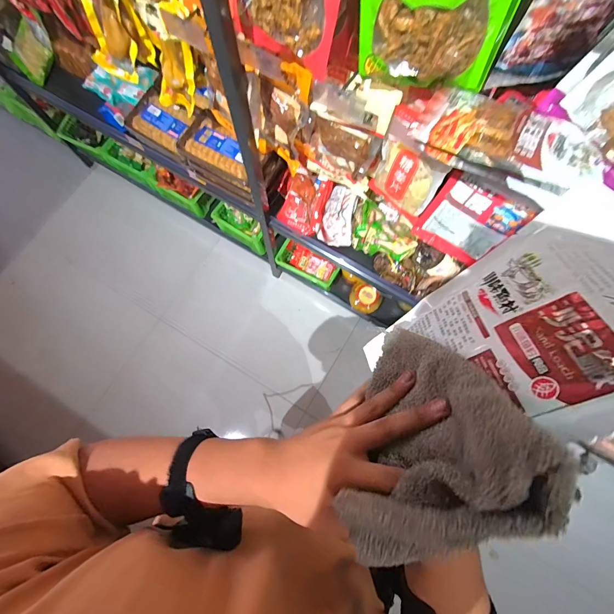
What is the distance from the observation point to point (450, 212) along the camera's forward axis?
0.691 m

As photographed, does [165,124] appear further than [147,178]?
No

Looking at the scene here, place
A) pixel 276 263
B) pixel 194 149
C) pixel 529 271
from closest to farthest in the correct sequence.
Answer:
1. pixel 529 271
2. pixel 194 149
3. pixel 276 263

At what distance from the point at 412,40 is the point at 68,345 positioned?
2.704 meters

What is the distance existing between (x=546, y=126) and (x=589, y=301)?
368 millimetres

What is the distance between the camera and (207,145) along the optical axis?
3.102 ft

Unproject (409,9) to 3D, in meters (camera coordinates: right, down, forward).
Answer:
(0.133, -0.388, 0.417)

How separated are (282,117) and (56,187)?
5.628 feet

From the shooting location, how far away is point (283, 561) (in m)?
0.286

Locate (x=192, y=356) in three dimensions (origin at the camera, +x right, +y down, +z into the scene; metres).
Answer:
(-0.564, 0.245, 1.575)

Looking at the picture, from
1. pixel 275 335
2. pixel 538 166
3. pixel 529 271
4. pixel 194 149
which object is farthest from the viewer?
pixel 275 335

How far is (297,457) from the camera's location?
279mm

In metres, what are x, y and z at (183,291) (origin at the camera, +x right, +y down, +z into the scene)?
(-0.613, -0.077, 1.583)

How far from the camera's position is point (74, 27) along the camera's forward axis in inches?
35.04

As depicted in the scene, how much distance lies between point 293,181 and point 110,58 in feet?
1.819

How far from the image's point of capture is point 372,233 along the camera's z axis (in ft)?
3.135

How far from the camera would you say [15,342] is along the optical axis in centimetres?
206.6

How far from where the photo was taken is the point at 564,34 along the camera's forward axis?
462 mm

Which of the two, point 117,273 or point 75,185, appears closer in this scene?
point 75,185

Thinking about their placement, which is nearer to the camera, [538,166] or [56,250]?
[538,166]

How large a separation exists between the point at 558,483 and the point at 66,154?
2203 mm

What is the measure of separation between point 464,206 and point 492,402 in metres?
0.577

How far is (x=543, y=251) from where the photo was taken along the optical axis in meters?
0.255
